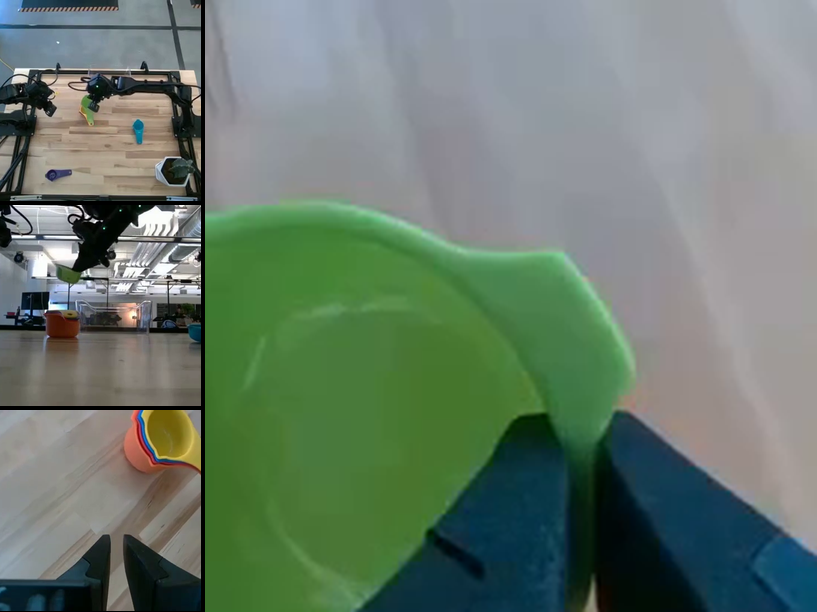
Please verify whether the lens is less than 7cm from the green measuring cup at (235, 468). Return a boolean.
Answer:
False
Please verify whether the lens is less than 20cm from the surface at (419, 78). Return a boolean.
Answer:
False
Please verify whether the lens is less than 16cm from the surface at (497, 473). Return a boolean.
Answer:
True
Please verify whether the lens is less than 15cm from the surface at (263, 84). Return a boolean.
Answer:
False
Please verify whether the lens is less than 4cm from the surface at (747, 550). Return a boolean.
Answer:
False
